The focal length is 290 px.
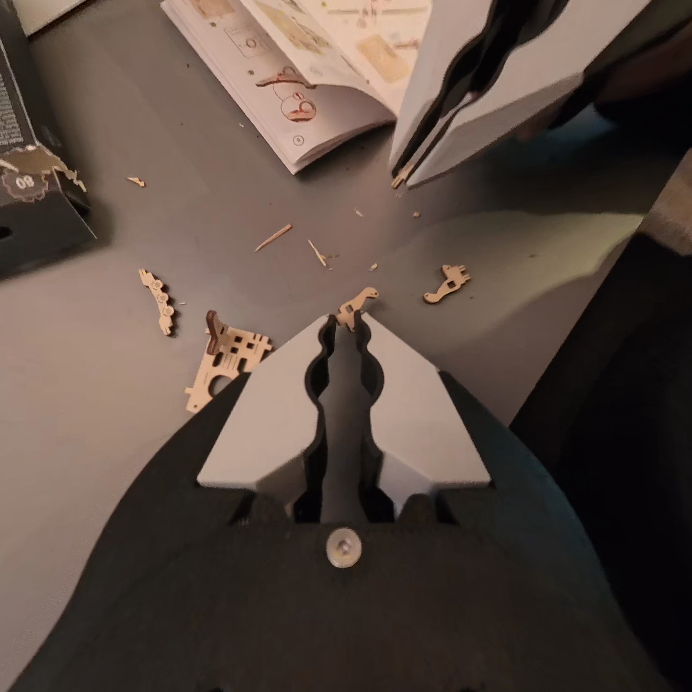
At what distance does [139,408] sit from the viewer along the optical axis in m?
0.150

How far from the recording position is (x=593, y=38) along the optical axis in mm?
95

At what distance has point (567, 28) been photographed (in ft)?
0.315

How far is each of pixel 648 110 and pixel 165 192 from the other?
0.313m

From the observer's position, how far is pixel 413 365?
98mm

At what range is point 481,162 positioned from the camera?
196 millimetres

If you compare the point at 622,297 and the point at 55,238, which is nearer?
the point at 55,238

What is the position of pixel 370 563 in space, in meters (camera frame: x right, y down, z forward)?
(0.004, 0.035, 0.047)

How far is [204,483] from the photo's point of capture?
0.063m

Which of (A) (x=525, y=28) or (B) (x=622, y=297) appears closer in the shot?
(A) (x=525, y=28)

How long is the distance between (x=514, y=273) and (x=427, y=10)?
0.215m

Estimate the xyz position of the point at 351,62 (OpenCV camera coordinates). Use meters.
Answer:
(0.004, -0.196, 0.201)

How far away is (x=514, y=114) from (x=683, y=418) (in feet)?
0.481

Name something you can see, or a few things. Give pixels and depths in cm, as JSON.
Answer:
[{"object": "open instruction booklet", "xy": [299, 93], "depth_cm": 17.9}, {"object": "toothed wooden strip", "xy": [159, 299], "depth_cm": 15.9}, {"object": "grey table", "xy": [187, 224], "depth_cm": 17.4}, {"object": "flat wooden plate", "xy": [224, 361], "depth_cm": 15.5}]

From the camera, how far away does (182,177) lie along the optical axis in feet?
0.592

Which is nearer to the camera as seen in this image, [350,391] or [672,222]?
[350,391]

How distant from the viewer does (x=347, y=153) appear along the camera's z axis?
19.1 cm

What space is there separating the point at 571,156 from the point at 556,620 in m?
0.266
